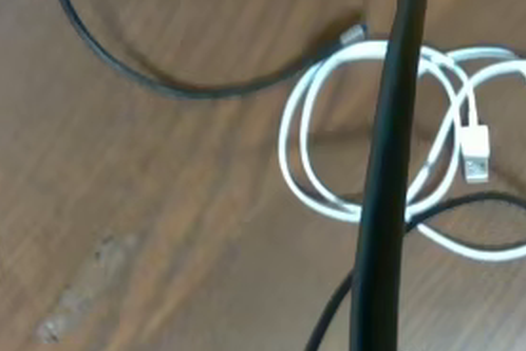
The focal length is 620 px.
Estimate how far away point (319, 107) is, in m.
0.328
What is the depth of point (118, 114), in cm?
34.6
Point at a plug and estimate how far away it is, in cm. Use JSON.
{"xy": [473, 133], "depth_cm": 31.6}
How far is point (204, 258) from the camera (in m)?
0.337
